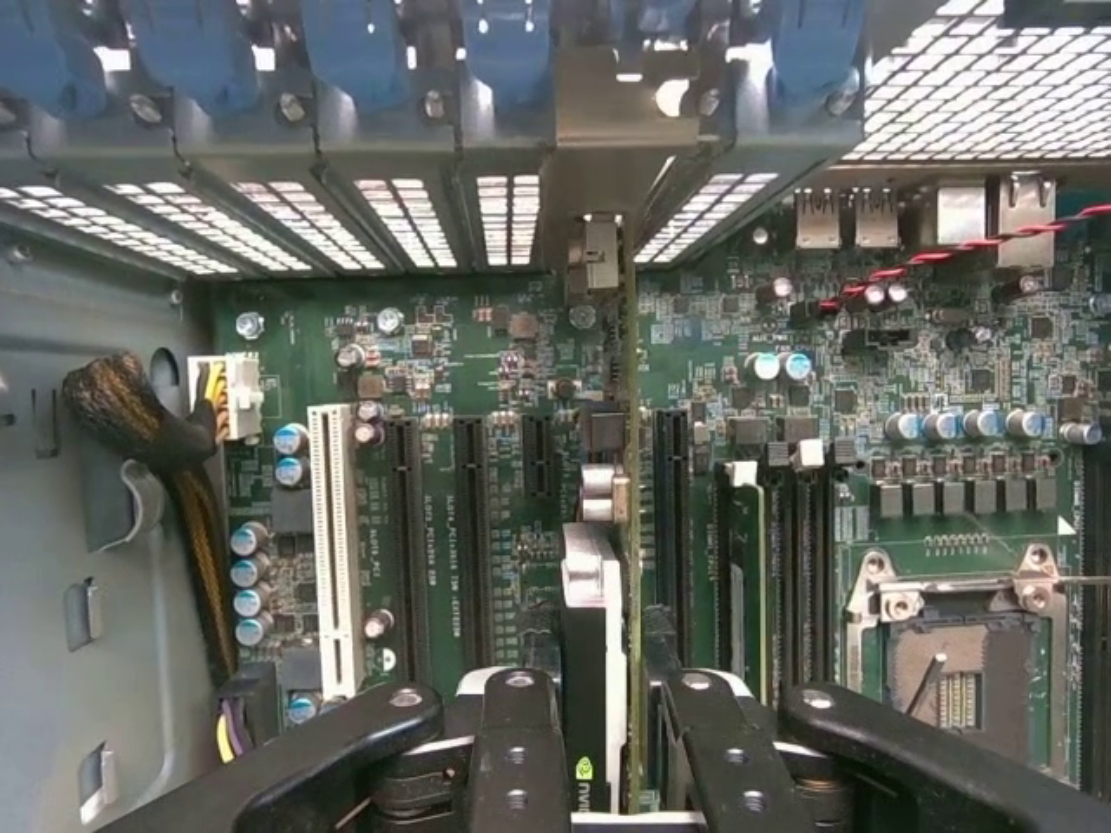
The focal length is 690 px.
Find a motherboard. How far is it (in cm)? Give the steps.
Position in the image: (858, 490)
Edge pixels: (226, 461), (1083, 506)
Apparent size = sqrt((1083 - 226)^2 + (506 - 461)^2) = 858 px
True size: about 27.6 cm
Depth = focal length * true size / apparent size = 690 * 27.6 / 858 = 22.2 cm
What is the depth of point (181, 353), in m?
0.196
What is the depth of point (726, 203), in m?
0.137
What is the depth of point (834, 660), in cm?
21.9
